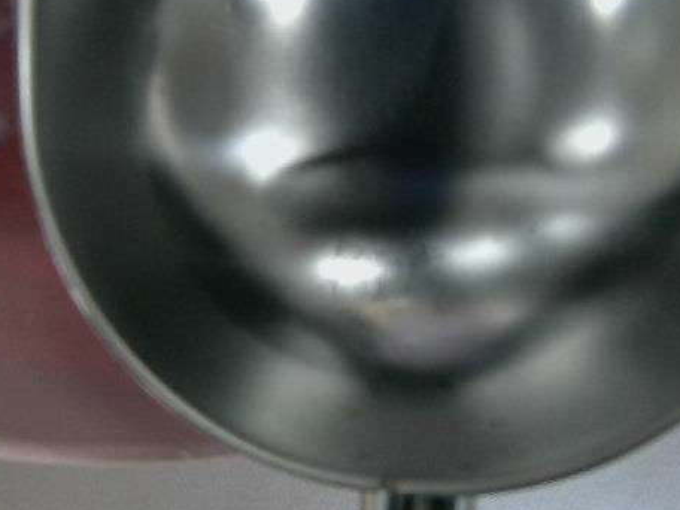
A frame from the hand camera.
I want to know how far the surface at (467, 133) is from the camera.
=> 101 mm.
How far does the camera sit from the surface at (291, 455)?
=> 93 mm.
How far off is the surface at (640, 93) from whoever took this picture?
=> 97 mm.
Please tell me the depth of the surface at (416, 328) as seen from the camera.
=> 101 mm.
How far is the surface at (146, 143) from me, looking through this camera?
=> 95 mm.
